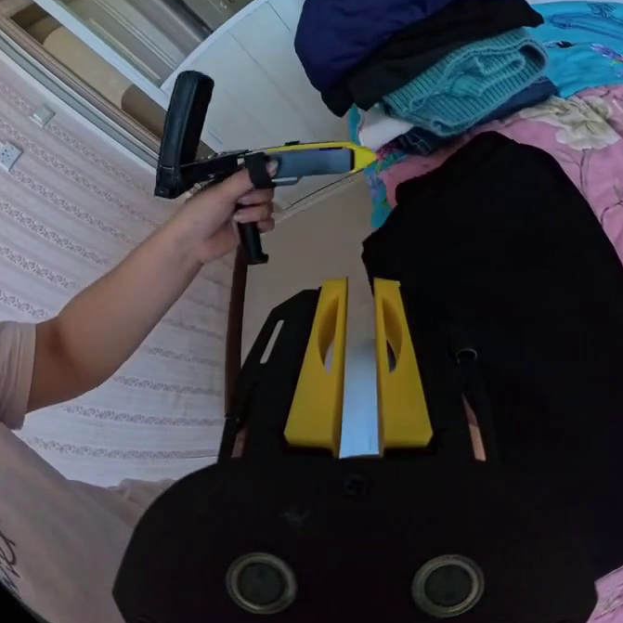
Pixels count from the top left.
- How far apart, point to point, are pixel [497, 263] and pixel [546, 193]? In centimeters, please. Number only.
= 9.3
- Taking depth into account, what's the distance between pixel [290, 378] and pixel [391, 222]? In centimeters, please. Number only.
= 28.9
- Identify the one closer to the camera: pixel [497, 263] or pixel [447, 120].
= pixel [497, 263]
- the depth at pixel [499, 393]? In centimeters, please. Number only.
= 18.6
